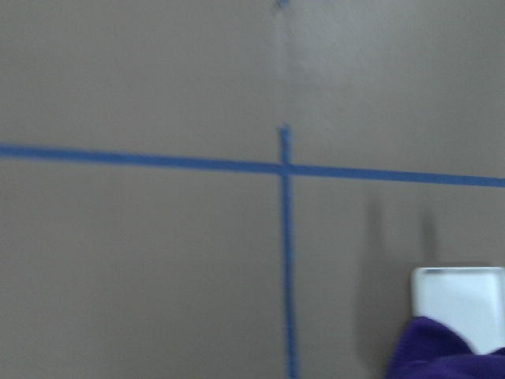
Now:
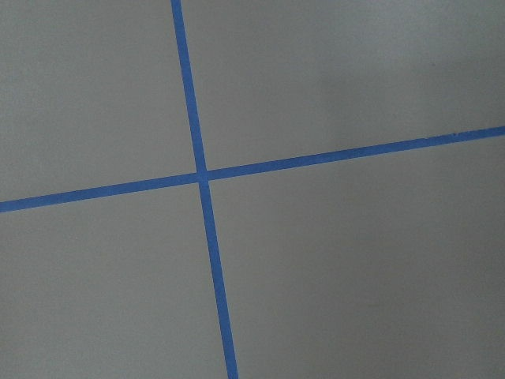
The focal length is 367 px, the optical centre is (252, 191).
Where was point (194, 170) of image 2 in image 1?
out of view
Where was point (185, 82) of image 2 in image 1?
out of view
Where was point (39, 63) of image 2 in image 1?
out of view
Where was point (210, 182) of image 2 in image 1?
out of view
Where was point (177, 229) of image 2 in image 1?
out of view
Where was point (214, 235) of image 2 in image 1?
out of view
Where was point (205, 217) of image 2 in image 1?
out of view
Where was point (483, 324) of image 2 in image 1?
out of view
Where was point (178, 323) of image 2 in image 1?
out of view
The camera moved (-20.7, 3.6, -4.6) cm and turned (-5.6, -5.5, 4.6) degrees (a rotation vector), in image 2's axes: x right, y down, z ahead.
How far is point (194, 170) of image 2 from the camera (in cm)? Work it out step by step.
Same point in image 1: out of view, so can't triangulate
Depth by eye ≈ 36.3 cm
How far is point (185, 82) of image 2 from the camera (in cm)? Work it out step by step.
Same point in image 1: out of view, so can't triangulate
Depth by eye ≈ 36.9 cm
